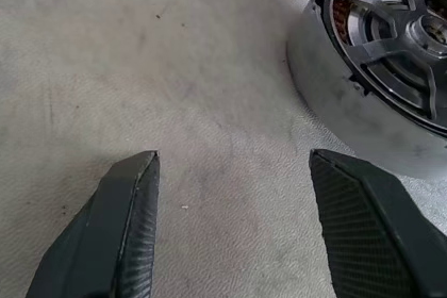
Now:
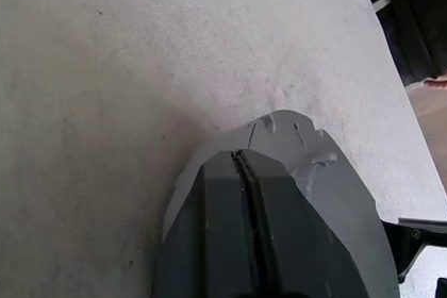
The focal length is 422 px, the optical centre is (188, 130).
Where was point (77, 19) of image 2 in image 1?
out of view
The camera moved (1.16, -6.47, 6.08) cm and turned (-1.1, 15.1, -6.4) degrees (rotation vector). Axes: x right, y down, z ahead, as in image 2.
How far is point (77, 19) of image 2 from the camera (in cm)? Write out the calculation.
In image 1: out of view, so can't triangulate
Depth by eye ≈ 12.7 cm
